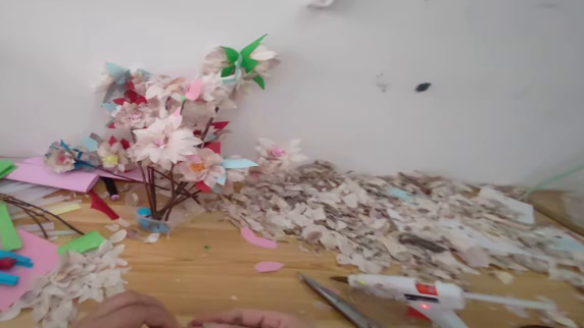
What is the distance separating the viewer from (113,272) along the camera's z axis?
0.370 m

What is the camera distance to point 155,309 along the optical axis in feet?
0.767

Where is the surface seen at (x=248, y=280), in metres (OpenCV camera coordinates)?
(-0.058, 0.195, 0.438)

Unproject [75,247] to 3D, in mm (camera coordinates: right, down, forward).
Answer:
(-272, 151, 370)

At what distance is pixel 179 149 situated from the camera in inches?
14.98

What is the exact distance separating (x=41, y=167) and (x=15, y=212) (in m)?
0.121

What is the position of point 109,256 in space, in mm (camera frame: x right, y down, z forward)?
(-232, 166, 388)

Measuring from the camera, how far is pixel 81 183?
469 mm

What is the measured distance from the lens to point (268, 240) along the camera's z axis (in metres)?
0.518

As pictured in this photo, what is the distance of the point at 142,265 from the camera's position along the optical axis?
397mm

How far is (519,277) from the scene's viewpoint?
61.5 cm

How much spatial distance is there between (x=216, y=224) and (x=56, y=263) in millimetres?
239

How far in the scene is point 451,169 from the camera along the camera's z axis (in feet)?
2.872

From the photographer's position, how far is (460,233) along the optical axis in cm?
67.0
